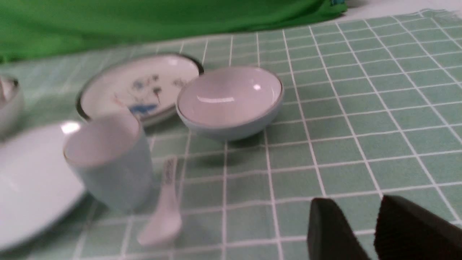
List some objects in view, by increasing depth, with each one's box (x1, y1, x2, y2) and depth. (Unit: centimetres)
1. white spoon: [138, 157, 182, 246], 30.8 cm
2. white cup: [64, 112, 154, 212], 33.8 cm
3. white plate: [0, 121, 86, 251], 39.7 cm
4. white bowl: [176, 67, 284, 141], 45.1 cm
5. white plate: [77, 54, 204, 126], 53.2 cm
6. green cloth: [0, 0, 346, 63], 64.9 cm

